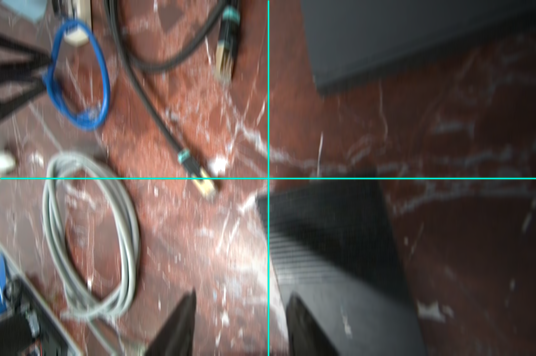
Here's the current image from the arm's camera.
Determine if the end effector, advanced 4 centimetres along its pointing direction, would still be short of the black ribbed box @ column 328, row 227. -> No.
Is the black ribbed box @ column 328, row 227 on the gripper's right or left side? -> Right.
